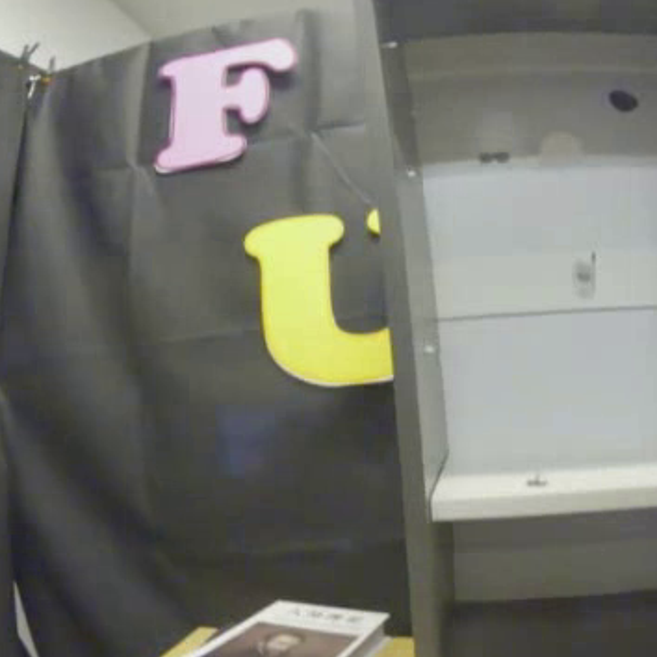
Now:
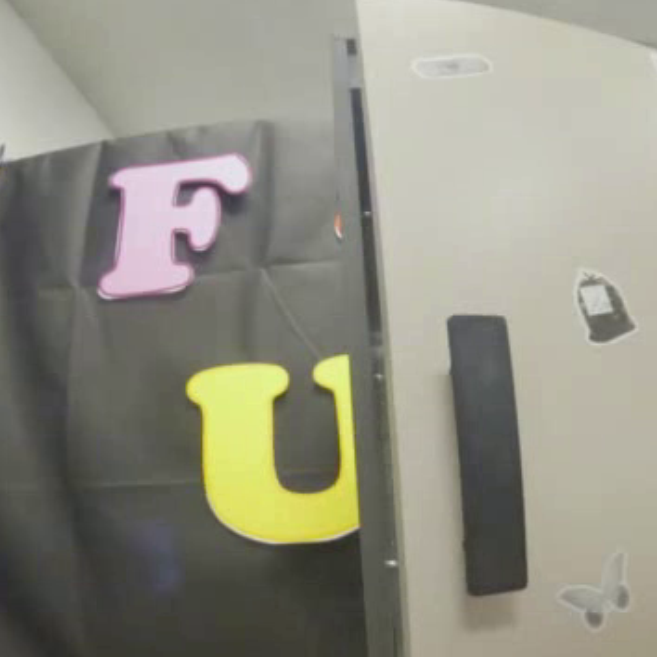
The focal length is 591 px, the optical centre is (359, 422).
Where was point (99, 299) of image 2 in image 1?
[156, 174]
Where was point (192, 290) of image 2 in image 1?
[246, 157]
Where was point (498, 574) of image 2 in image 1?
moved
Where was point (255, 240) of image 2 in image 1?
[304, 109]
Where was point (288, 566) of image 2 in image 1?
[347, 410]
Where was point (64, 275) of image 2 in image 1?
[121, 157]
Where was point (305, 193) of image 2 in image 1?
[352, 66]
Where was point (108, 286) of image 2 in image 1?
[165, 162]
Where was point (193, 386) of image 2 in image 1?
[251, 241]
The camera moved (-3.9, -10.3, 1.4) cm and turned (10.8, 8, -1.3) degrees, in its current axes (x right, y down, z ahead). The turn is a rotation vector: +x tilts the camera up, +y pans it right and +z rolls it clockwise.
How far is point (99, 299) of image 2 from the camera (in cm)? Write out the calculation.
Match in image 1: (156, 174)
Lens distortion: too large to triangulate
Depth by eye: about 102.8 cm
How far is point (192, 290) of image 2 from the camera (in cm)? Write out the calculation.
Match in image 1: (246, 157)
Lens distortion: too large to triangulate
Depth by eye: about 104.4 cm
